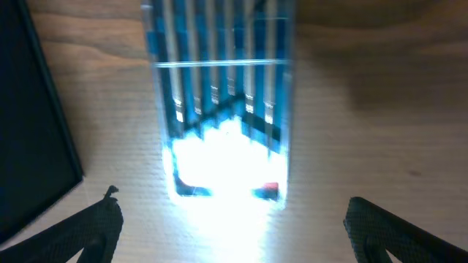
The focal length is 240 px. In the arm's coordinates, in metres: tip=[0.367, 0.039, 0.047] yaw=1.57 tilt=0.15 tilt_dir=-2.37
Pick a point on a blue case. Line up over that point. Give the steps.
Blue case: pixel (219, 109)
Where the gripper would land: (241, 156)
Offset right in the image ≈ -0.014 m
Offset up in the image ≈ 0.030 m
Image right, in the arm's axes = (cos(yaw), sin(yaw)) = (cos(1.57), sin(1.57)) = (0.001, 1.000)
Image up, in the arm's axes = (-sin(yaw), cos(yaw)) = (-1.000, 0.001)
Move = offset right × image right + offset up × image up = -0.014 × (0.001, 1.000) + 0.030 × (-1.000, 0.001) = (-0.030, -0.014) m
Goal = tip + move = (0.367, 0.039) + (-0.030, -0.014) = (0.337, 0.025) m
Distance to move = √((-0.030)² + (-0.014)²) = 0.033 m
Lined up already (within 0.02 m)? 0.033 ≥ 0.02, so no
